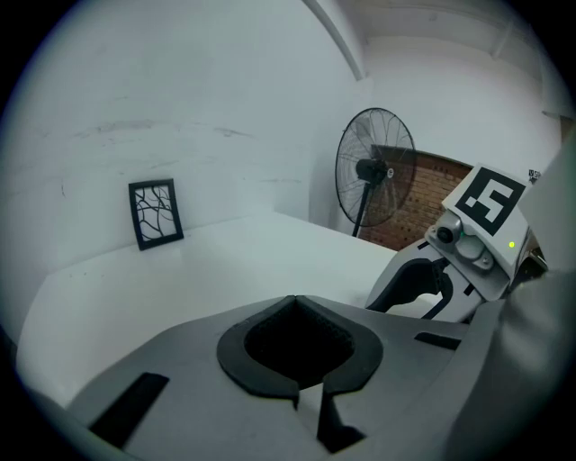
Prompt: Which of the two, point (256, 122) or point (329, 311), is further from the camera?
Response: That would be point (256, 122).

Prompt: Say whether point (255, 125) sits closer to the lens than point (338, 285) does. Yes or no?
Response: no

Prompt: Can you tell me which is farther away, point (246, 252) or point (262, 195)?
Response: Point (262, 195) is further away.

Prompt: What's the z-distance of point (395, 229) from the camera? Round it.
Response: I'd say 138 cm.

Prompt: Distance between point (262, 195) and point (256, 122) please
Round it.
Response: It's about 27 cm.

